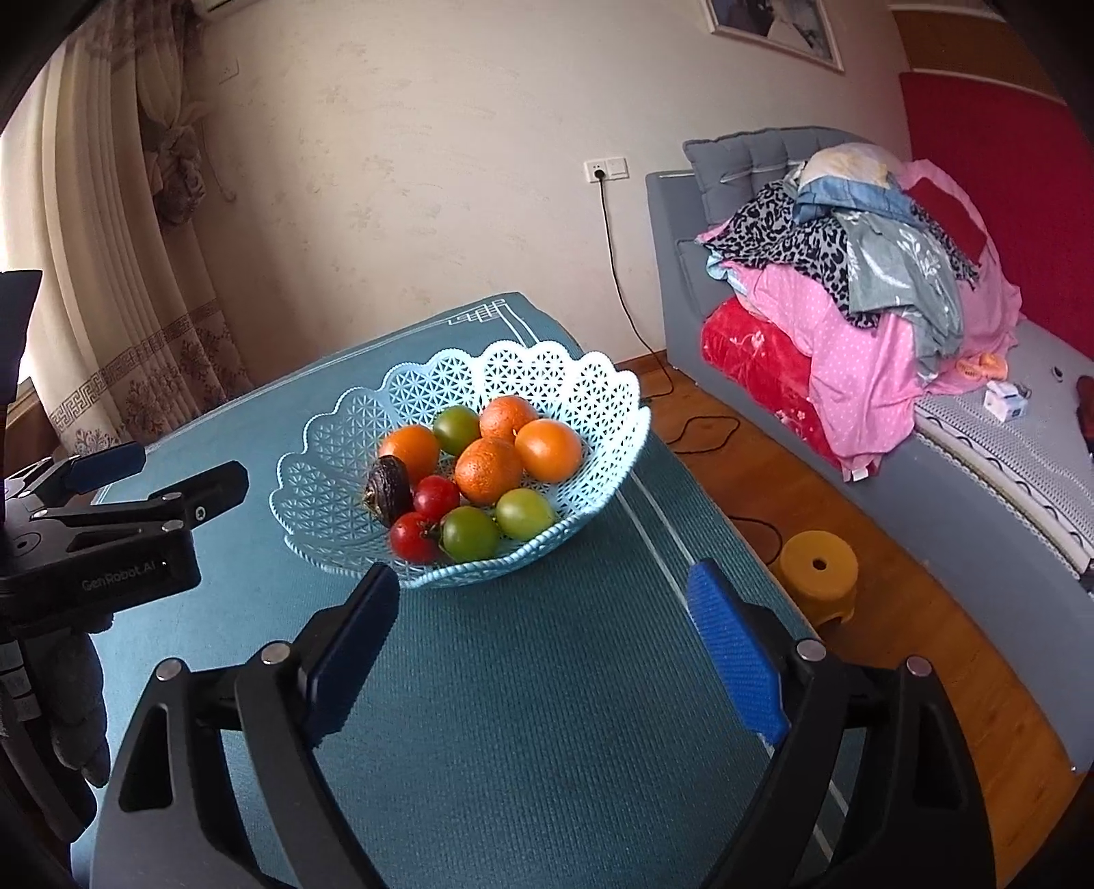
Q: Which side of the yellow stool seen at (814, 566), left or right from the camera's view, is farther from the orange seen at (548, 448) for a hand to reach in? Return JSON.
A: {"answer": "right"}
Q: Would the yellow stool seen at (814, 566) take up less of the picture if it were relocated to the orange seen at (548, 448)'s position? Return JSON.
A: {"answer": "no"}
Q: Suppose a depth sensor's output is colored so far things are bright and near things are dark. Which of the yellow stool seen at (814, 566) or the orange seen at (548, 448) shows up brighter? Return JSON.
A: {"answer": "the yellow stool"}
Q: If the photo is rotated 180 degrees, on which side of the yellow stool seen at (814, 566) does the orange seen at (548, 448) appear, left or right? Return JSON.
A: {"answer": "right"}
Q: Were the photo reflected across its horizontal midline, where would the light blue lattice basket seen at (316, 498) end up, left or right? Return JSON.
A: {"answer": "left"}
